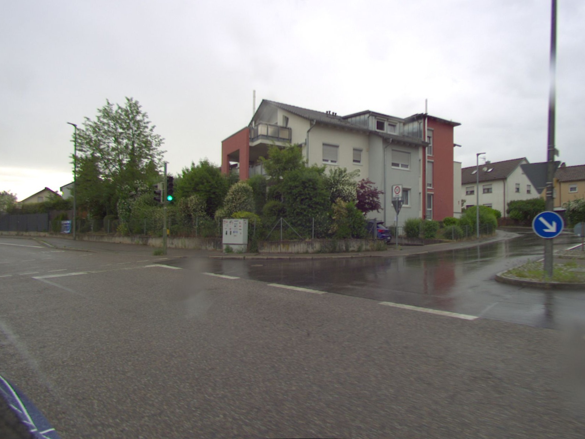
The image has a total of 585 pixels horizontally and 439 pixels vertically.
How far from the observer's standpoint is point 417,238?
23.8 m

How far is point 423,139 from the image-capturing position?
1214 inches

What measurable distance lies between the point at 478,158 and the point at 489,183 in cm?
3144

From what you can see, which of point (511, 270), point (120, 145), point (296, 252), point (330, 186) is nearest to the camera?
point (511, 270)

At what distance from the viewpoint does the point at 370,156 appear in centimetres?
2737

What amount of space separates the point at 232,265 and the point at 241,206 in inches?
113

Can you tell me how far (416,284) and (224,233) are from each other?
57.4ft

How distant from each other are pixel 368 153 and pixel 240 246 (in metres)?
15.2

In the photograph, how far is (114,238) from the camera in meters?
23.7

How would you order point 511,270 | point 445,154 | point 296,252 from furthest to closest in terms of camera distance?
1. point 445,154
2. point 296,252
3. point 511,270

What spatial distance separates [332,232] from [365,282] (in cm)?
293

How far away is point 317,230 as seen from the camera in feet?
55.3

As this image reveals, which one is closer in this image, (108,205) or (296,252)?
(296,252)

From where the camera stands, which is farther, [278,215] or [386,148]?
[386,148]

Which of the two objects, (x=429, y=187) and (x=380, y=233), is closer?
(x=380, y=233)

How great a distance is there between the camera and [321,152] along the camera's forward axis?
2546 centimetres

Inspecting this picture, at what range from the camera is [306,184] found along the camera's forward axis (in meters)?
16.9

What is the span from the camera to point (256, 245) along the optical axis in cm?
1624

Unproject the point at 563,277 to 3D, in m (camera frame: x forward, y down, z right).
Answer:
(7.50, 1.20, 5.74)

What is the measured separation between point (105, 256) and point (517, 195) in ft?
179

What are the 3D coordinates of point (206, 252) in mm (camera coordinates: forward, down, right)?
(16317, 1424, -3777)

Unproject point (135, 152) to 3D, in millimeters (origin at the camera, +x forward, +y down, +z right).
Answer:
(27508, -4856, -11597)

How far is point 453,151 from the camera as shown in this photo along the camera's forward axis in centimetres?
3281
